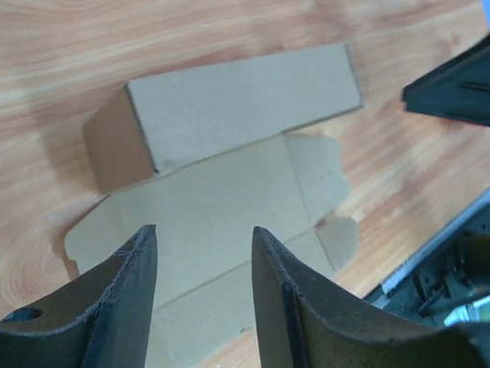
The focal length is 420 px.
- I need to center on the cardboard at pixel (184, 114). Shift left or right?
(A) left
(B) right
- (A) left
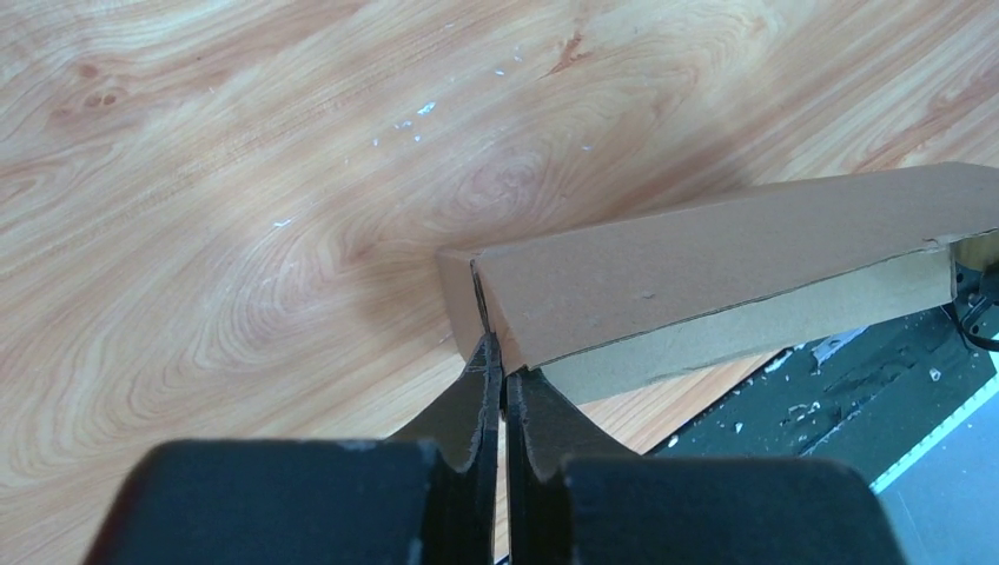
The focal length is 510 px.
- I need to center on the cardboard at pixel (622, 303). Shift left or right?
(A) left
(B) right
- (B) right
